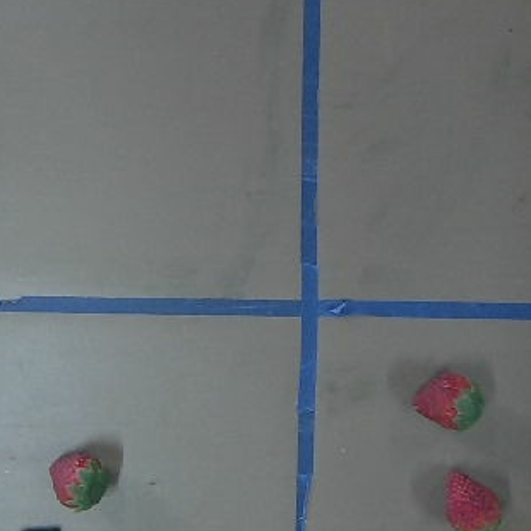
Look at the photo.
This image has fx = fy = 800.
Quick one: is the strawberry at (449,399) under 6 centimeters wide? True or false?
true

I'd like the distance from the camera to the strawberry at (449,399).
45.0 centimeters

